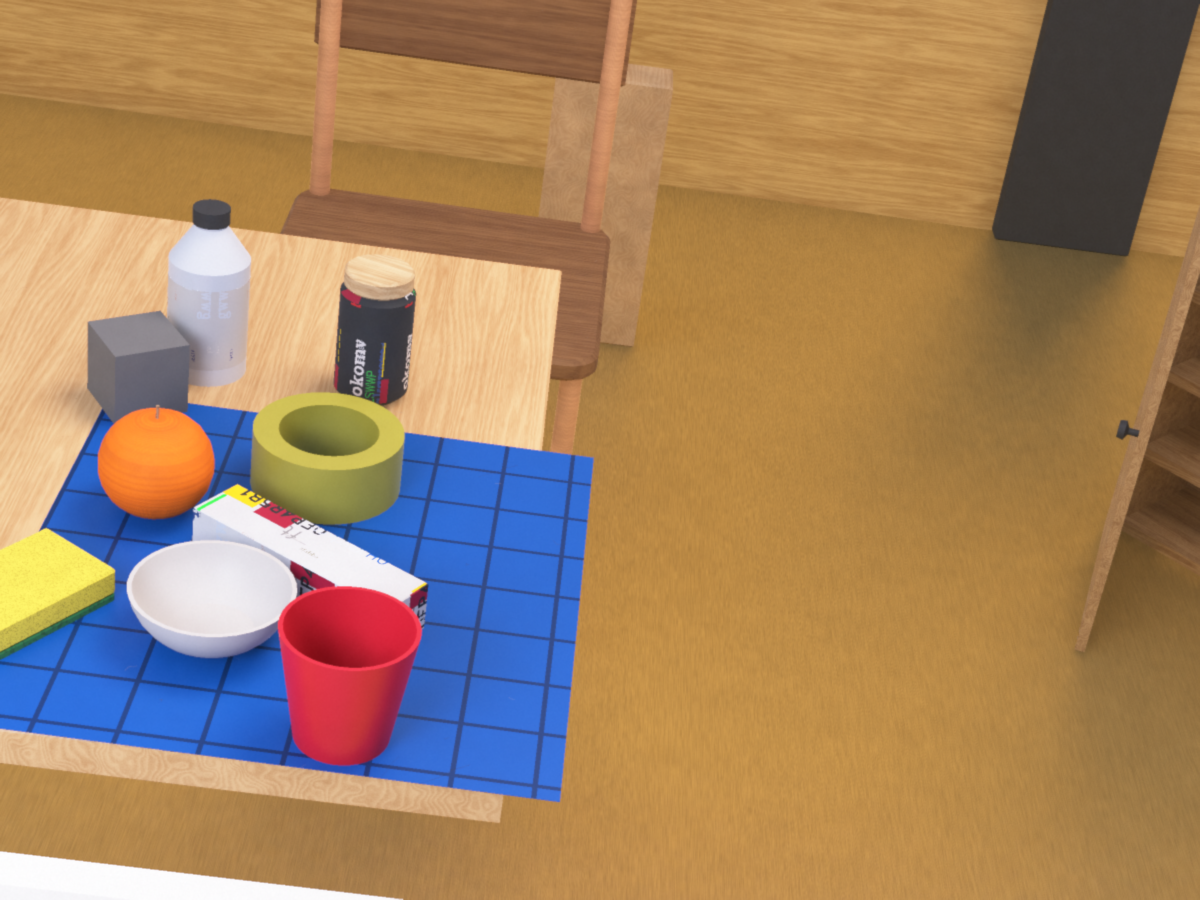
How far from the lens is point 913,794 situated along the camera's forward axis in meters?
2.667

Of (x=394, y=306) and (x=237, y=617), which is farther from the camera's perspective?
(x=394, y=306)

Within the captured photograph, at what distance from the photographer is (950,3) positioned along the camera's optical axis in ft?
13.214

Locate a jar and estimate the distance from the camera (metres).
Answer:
(375,328), 1.675 metres

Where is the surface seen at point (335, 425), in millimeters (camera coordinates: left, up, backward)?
(206, 19, -1625)

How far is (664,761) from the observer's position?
266.0 cm

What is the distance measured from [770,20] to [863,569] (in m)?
1.393

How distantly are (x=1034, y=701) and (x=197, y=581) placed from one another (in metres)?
1.692

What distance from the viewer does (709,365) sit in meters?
3.599

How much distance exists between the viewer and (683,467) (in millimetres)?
3294

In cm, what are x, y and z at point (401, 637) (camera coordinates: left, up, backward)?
(12.7, -12.0, -134.0)

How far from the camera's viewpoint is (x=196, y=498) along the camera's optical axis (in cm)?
152.0

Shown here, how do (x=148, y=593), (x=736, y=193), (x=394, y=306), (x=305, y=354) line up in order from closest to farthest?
(x=148, y=593)
(x=394, y=306)
(x=305, y=354)
(x=736, y=193)

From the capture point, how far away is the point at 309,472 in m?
1.536

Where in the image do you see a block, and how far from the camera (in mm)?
(137, 364), 1625 mm

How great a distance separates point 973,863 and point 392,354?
1225 mm

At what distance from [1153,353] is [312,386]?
2.480m

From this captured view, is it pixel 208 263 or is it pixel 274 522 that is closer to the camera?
pixel 274 522

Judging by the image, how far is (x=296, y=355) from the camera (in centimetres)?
177.5
